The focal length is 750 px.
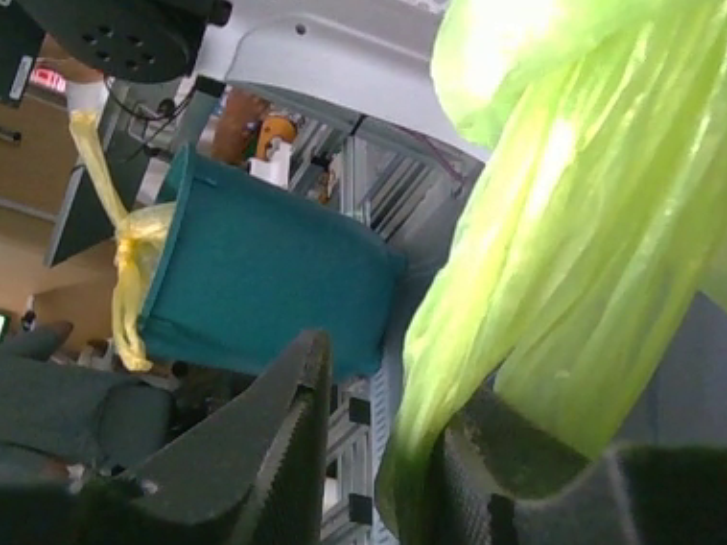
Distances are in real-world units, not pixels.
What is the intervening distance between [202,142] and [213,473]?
3.254 ft

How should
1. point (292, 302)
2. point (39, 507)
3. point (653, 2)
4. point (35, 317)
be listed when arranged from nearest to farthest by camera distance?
point (39, 507) < point (653, 2) < point (292, 302) < point (35, 317)

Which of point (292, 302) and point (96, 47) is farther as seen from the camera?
point (292, 302)

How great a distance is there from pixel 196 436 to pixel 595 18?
7.6 cm

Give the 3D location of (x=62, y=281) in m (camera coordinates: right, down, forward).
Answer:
(-1.421, 0.039, 3.517)

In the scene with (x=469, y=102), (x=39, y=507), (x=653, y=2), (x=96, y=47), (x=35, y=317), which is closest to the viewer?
(x=39, y=507)

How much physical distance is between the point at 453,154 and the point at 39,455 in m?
2.39

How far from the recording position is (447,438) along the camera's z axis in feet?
0.30

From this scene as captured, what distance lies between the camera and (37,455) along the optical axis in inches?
106.81

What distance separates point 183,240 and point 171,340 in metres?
0.10

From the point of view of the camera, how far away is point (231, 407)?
10.1 centimetres

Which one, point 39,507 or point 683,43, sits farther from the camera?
point 683,43

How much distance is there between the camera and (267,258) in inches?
31.74

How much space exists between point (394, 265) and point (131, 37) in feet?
1.88

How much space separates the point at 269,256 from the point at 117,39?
46.3 centimetres

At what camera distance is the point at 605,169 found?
104 millimetres

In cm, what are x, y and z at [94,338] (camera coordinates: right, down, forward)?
(-133.4, 32.6, 371.4)

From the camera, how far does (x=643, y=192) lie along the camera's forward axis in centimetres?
10.5

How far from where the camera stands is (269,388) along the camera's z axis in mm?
108

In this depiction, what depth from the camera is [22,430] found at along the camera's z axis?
8.876 ft

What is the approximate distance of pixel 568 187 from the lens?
0.345 feet

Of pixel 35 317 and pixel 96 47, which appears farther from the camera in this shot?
pixel 35 317

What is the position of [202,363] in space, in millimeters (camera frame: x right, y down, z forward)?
(-176, 99, 820)
